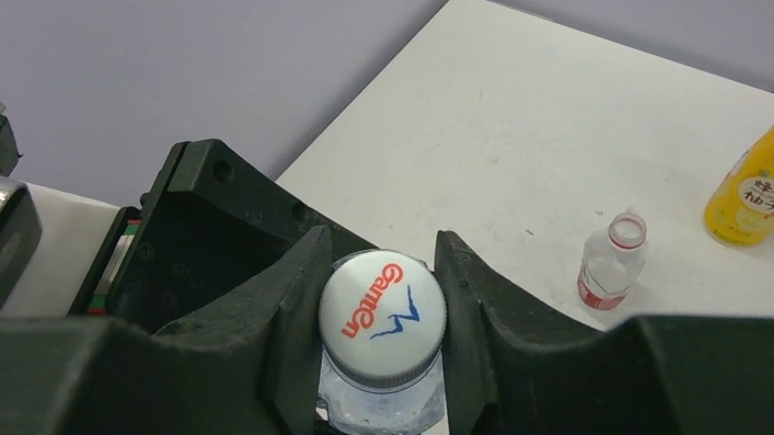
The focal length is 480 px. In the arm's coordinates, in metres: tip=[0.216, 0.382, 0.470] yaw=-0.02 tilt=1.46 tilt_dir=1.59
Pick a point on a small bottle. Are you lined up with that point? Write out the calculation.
Small bottle: pixel (610, 268)
Where the gripper would land, going straight down: (506, 415)
Error right in the image ≈ 0.125 m
Error up in the image ≈ 0.114 m
Image right, in the arm's axes = (cos(yaw), sin(yaw)) = (cos(-0.02), sin(-0.02)) = (1.000, -0.020)
Image up, in the arm's axes = (-sin(yaw), cos(yaw)) = (0.020, 1.000)
Move = error right × image right + error up × image up = 0.125 × (1.000, -0.020) + 0.114 × (0.020, 1.000) = (0.127, 0.112) m
New position = tip + move = (0.216, 0.382) + (0.127, 0.112) = (0.343, 0.494) m
Length of the move = √(0.127² + 0.112²) = 0.169 m
Lined up (within 0.02 m)? 0.169 ≥ 0.02, so no
